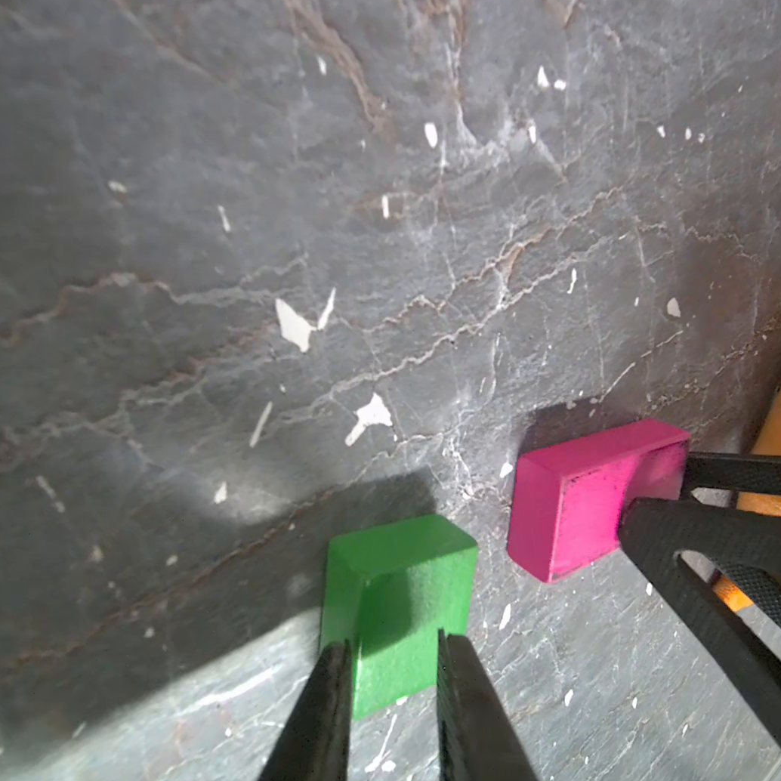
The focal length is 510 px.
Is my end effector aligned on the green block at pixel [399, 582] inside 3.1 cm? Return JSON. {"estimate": true}
